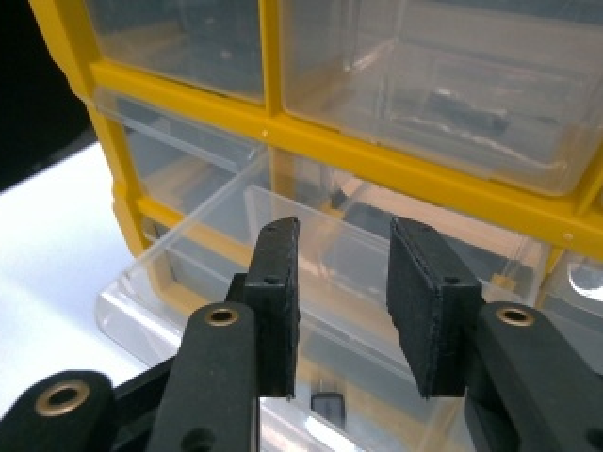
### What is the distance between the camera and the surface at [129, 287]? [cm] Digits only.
13.4

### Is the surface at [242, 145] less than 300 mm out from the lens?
yes

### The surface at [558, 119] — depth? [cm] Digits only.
12.0

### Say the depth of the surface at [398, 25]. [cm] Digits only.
13.1

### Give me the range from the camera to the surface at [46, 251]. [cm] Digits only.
41.5

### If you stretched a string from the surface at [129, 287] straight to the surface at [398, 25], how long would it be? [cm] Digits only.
12.2

